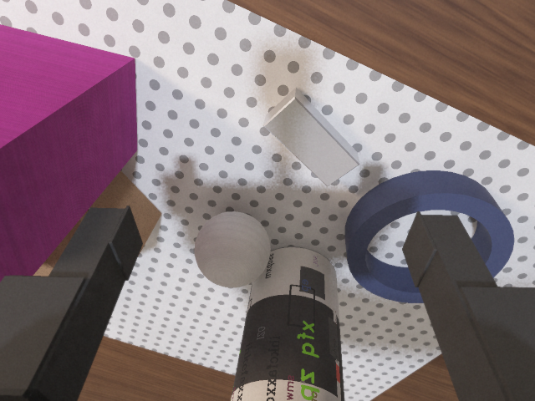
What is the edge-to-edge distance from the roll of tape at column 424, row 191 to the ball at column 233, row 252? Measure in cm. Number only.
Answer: 5.1
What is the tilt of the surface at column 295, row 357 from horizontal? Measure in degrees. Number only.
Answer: 90
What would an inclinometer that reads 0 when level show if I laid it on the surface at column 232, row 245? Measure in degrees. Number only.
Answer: 51
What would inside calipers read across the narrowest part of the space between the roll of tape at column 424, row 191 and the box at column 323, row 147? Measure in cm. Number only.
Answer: 2.8
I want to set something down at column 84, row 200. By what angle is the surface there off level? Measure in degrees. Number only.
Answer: 90
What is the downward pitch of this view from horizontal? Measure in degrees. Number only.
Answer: 52
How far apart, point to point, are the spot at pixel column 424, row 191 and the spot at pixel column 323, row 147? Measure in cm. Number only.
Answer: 6.3
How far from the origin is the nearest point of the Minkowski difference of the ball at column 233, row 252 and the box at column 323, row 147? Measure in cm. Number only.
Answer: 5.1
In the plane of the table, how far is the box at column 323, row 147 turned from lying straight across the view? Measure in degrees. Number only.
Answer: 44
